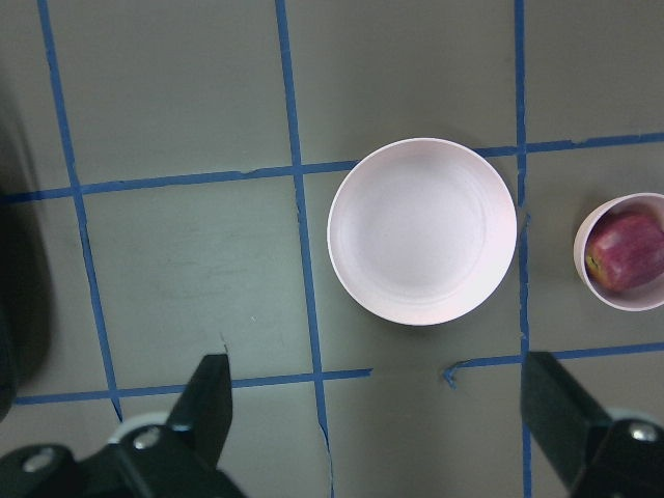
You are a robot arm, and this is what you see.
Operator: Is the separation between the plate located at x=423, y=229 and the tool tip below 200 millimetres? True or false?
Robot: False.
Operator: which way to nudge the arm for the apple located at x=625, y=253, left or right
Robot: Right for the apple located at x=625, y=253.
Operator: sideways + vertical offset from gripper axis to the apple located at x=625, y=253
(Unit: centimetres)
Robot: The gripper should go 26 centimetres to the right and 3 centimetres down.
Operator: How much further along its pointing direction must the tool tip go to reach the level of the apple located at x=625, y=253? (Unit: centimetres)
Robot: Close to 32 centimetres.
